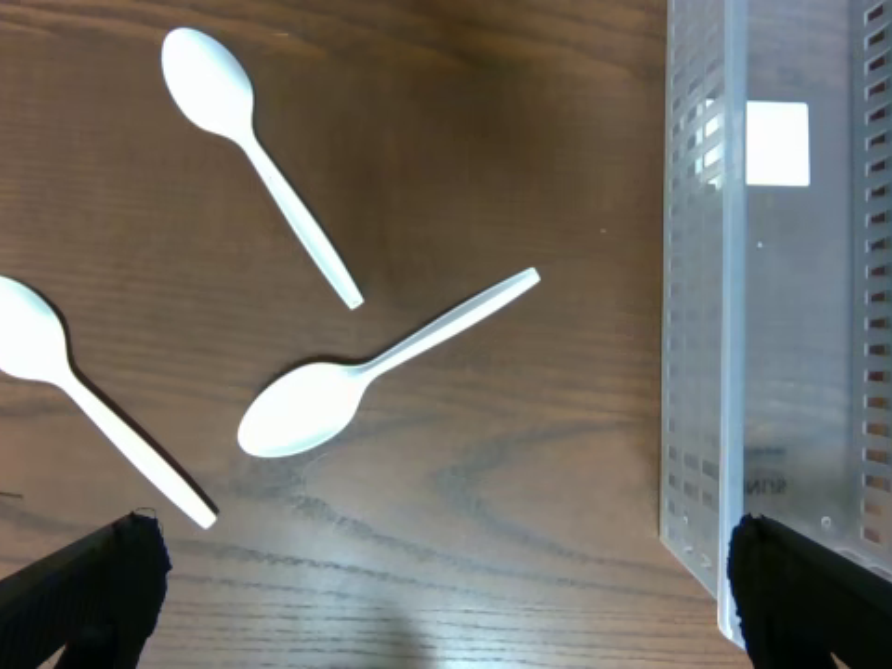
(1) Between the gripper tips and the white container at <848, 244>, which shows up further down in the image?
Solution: the gripper tips
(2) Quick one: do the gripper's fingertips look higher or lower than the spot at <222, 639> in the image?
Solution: higher
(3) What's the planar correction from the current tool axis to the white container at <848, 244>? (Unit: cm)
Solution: right: 21.8 / down: 2.5
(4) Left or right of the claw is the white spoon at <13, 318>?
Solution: left
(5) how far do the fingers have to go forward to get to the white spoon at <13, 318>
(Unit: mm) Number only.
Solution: 197
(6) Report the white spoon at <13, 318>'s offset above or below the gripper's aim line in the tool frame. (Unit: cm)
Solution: down: 5.0
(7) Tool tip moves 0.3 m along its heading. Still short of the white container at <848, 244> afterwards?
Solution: no
